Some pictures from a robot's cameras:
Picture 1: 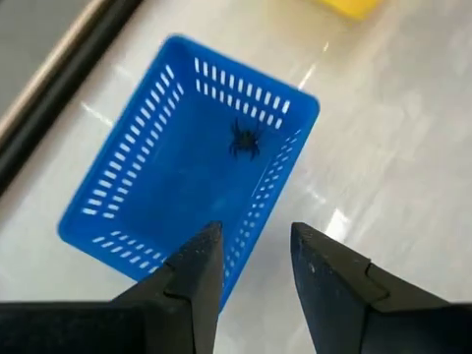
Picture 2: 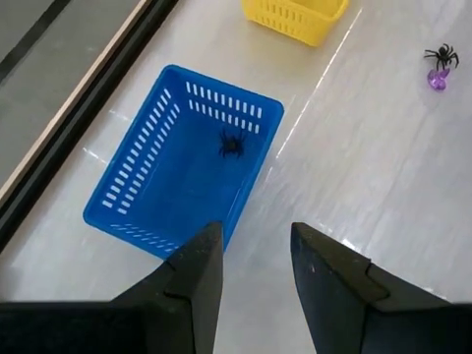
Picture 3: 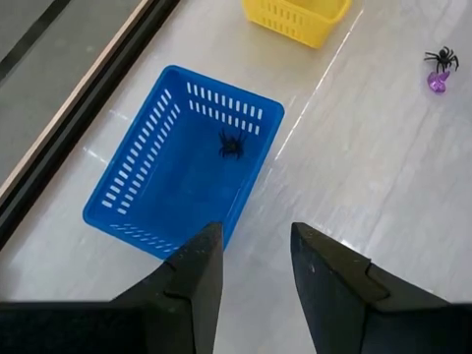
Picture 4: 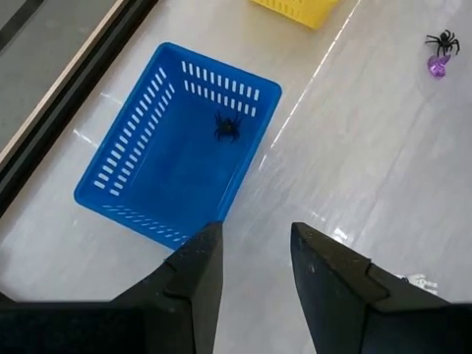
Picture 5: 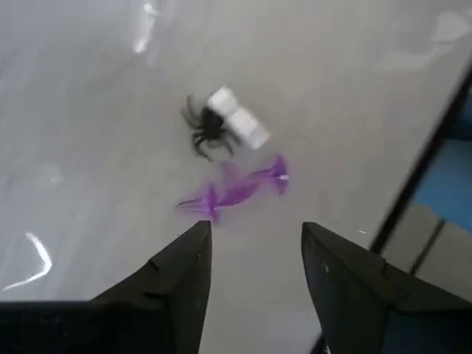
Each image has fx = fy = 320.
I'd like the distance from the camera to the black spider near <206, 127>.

159 mm

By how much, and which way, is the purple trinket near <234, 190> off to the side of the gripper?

7 mm left

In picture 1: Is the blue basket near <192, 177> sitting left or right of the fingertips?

left

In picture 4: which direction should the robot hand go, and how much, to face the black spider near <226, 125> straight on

13 mm left, 1 mm up

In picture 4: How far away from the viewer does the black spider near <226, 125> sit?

305 mm

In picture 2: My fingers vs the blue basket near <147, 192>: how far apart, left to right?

88 mm left

